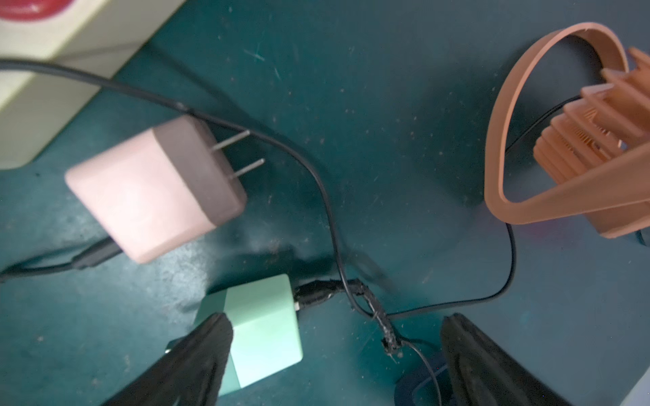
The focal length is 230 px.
Q1. Is it the orange desk fan near 581,140 or the pink plug adapter near 155,190 that's farther from the camera?
A1. The orange desk fan

Q2. Tell me the distance from the camera to the surface at 526,89. Answer in centimeters. Round it.
A2. 17 centimeters

Q3. Is the surface at 527,234 nearer to the camera than the surface at 505,84, or the other way round?
A3. The surface at 505,84

Q4. How far into the scene is the surface at 358,204, counting from the camera, in centimeters? Round it.
A4. 14 centimeters

Q5. depth of the surface at 103,291
Answer in centimeters. Round it.
A5. 11 centimeters

Q6. Need to know if the surface at 494,64 is further from the camera than the surface at 563,231. (Y/N)
A6. N

Q7. If I drew a straight line from the surface at 563,231 to the surface at 527,234, how long would it be, in centimeters? Round it.
A7. 5 centimeters

Q8. I'd like to know the distance between the surface at 526,89 and the pink plug adapter near 155,190. Answer in centimeters. Round it.
A8. 24 centimeters

